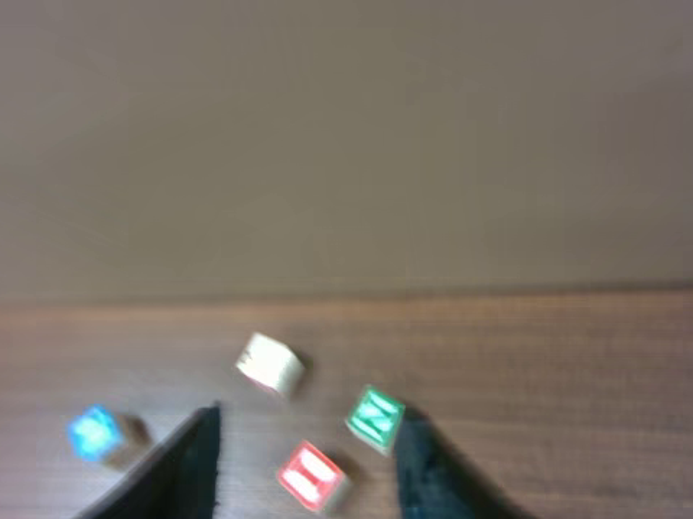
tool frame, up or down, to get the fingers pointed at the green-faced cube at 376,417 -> down
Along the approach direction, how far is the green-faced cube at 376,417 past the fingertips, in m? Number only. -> 0.168
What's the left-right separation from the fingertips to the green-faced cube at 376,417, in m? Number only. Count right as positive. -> 0.044
